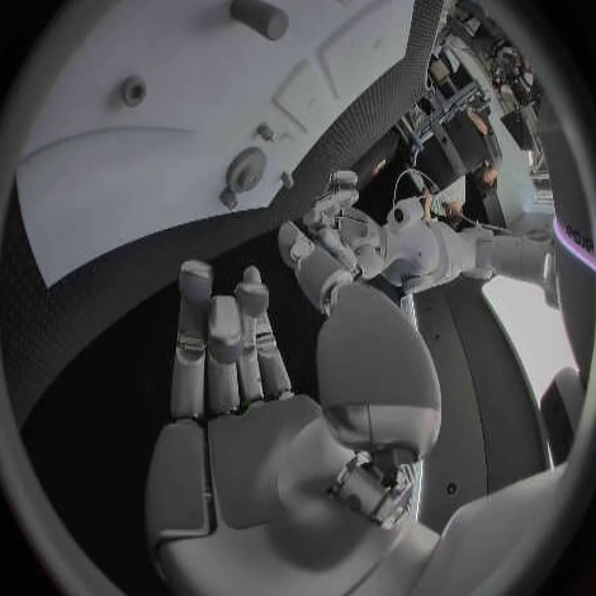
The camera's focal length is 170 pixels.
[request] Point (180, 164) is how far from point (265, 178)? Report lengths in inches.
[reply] 6.7
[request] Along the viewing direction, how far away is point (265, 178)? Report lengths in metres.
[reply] 0.268
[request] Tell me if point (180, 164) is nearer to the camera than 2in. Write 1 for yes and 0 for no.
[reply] 0
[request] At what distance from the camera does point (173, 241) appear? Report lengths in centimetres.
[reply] 20.3
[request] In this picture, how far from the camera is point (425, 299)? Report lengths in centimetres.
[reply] 240.6
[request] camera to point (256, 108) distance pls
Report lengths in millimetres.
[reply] 133
